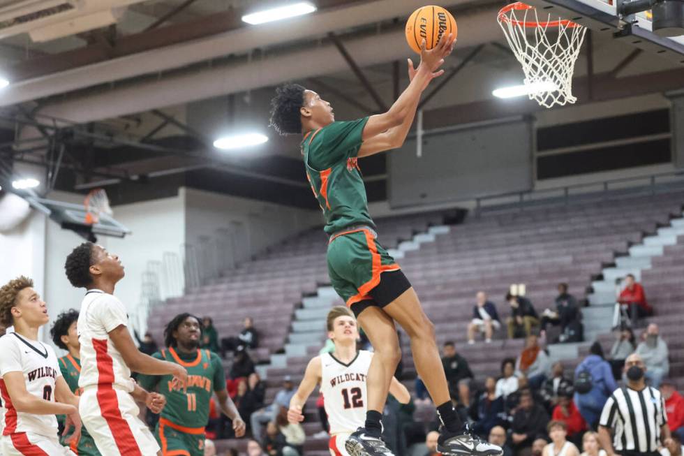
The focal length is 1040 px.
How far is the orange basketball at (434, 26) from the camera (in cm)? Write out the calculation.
Opposite edges: (405, 38), (453, 17)
True span ≈ 29.1 cm
Span in pixels = √((453 - 405)² + (38 - 17)²) = 52 px
Depth = focal length · true span / span in pixels = 1040 · 29.1 / 52 = 582.0 cm
